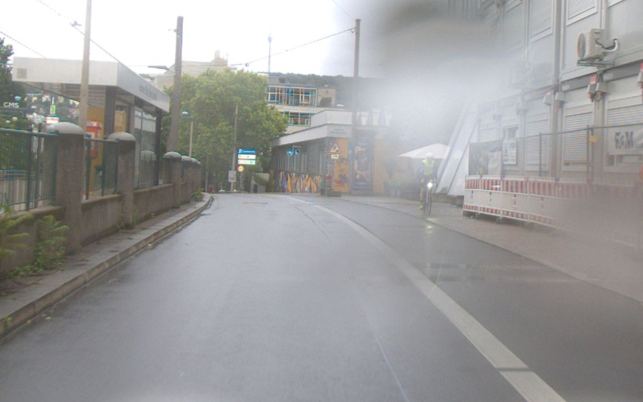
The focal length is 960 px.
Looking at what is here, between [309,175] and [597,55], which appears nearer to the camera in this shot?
[597,55]

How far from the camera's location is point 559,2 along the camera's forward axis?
19.9 meters

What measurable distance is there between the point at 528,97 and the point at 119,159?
10.1 metres

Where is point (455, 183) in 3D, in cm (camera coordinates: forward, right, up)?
(4563, 639, 80)

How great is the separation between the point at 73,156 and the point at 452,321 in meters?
5.95

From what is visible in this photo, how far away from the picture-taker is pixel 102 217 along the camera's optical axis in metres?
14.6

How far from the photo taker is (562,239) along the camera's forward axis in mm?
16935

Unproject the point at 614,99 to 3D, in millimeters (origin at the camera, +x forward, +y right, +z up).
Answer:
(16644, 5165, 1697)

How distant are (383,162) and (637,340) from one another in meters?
59.1

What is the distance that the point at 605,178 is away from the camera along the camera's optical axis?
16.1 m

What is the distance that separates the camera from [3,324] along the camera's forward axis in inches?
295

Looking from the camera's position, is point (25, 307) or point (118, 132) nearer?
point (25, 307)

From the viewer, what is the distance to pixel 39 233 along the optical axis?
10.8m

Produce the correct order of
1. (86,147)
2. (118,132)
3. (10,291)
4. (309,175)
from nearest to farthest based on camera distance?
(10,291) → (86,147) → (118,132) → (309,175)

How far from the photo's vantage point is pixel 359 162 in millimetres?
62218

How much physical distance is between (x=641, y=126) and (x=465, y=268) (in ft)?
14.0

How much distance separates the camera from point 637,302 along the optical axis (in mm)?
9706

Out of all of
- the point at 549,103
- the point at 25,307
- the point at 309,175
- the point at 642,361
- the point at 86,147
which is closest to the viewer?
the point at 642,361

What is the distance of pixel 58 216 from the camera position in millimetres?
11487

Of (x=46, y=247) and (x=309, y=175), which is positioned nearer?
(x=46, y=247)

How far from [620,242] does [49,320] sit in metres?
10.7

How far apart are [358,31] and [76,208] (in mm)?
52728

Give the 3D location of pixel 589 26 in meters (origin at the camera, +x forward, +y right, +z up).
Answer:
(18.03, 5.13, 3.18)
